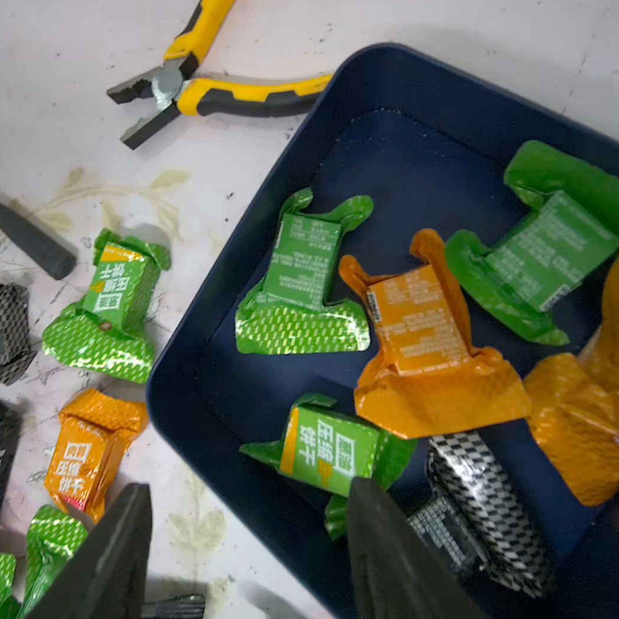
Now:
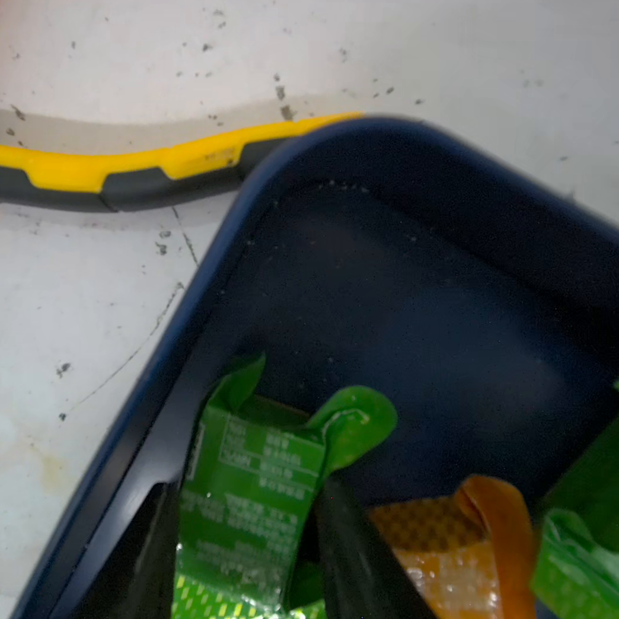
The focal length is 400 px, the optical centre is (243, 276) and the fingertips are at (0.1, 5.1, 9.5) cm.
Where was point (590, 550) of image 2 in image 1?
[482, 256]
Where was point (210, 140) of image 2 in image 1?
[318, 78]
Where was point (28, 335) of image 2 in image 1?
[214, 179]
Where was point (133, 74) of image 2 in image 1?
[283, 54]
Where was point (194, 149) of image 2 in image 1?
[311, 82]
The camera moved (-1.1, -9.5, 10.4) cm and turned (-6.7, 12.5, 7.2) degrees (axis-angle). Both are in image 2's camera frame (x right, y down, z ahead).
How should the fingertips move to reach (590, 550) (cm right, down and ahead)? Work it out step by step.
Match in image 1: (482, 256)
Lens distortion: small
With the camera's turn undone = (482, 256) rotated by (6.7, -12.5, -7.2) degrees = (372, 190)
Parallax in y = 190 - 550 = -360 px
Pixels from centre = 190 - 276 = -86 px
Depth = (focal length * move down - pixels from centre * move ahead) / parallax = (400 * (-9.5) - (-86) * 10.4) / (-360) = (-3800 - (-894.4)) / (-360) = -2905.6 / (-360) = 8.1 cm
Right of the camera ~ 7.0 cm
Down from the camera ~ 5.2 cm
Offset = (right, down, depth) - fingertips = (7.0, 5.2, 8.1) - (0.1, 5.1, 9.5) = (6.9, 0.1, -1.4) cm
Is that point where the fingertips would close? no
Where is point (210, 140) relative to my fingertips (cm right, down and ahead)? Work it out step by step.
Match in image 1: (318, 78)
Lens distortion: small, but non-square pixels can throw off triangulation
Depth by eye ~ 10.0 cm
Right of the camera ~ -0.8 cm
Down from the camera ~ -3.2 cm
Offset = (right, down, depth) - fingertips = (-0.8, -3.2, 10.0) - (0.1, 5.1, 9.5) = (-0.9, -8.3, 0.5) cm
Is that point where the fingertips would close? no
